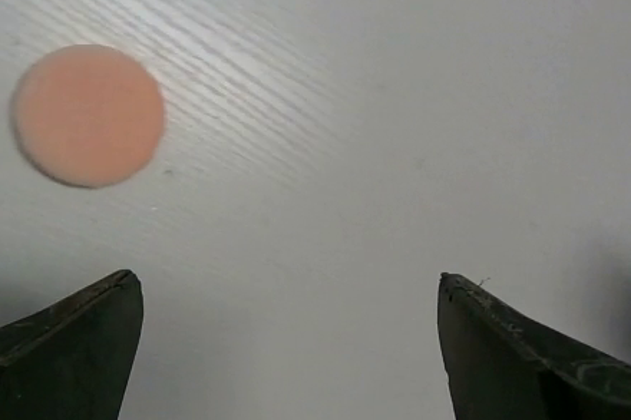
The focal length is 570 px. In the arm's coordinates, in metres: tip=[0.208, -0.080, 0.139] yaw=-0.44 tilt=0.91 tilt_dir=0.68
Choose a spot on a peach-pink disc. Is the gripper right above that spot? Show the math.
Peach-pink disc: at (89, 113)
Going straight down, the gripper lands at: (163, 234)
Error right in the image ≈ -0.032 m
Error up in the image ≈ 0.054 m
Image right, in the arm's axes = (cos(yaw), sin(yaw)) = (cos(-0.44), sin(-0.44)) = (0.905, -0.426)
Image up, in the arm's axes = (-sin(yaw), cos(yaw)) = (0.426, 0.905)
Move = error right * image right + error up * image up = -0.032 * (0.905, -0.426) + 0.054 * (0.426, 0.905) = (-0.006, 0.063) m
New position = tip + move = (0.208, -0.080) + (-0.006, 0.063) = (0.202, -0.017) m
Distance to move = sqrt((-0.006)^2 + 0.063^2) = 0.063 m
Lined up (within 0.02 m)? 0.063 >= 0.02, so no
